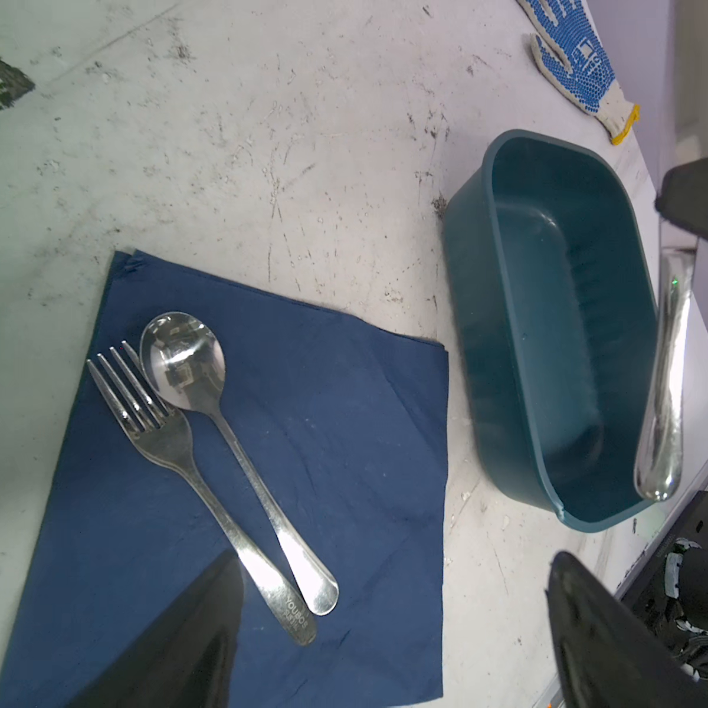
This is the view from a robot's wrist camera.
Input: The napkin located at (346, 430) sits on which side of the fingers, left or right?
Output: Left
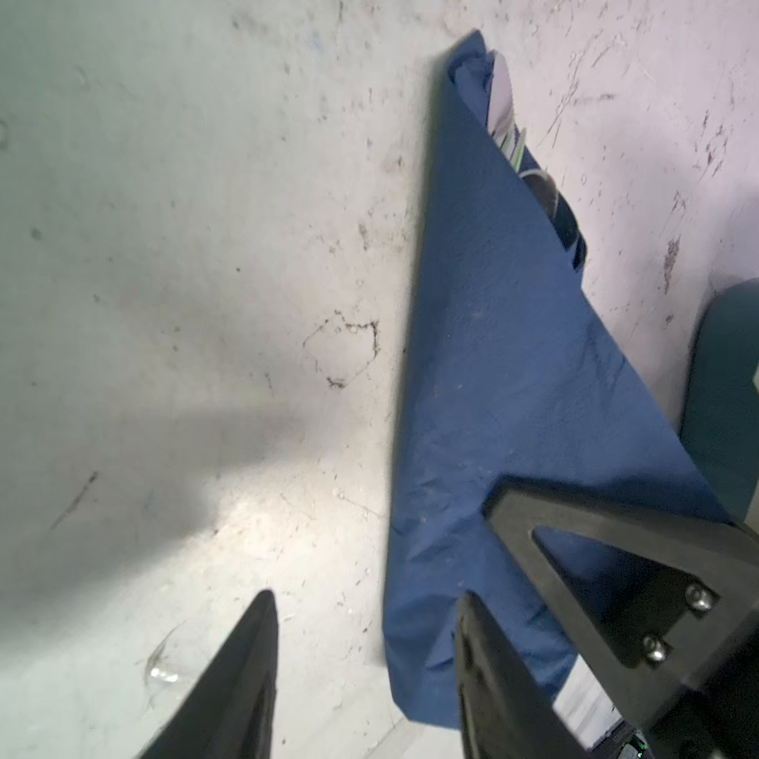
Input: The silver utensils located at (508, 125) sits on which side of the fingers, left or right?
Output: Right
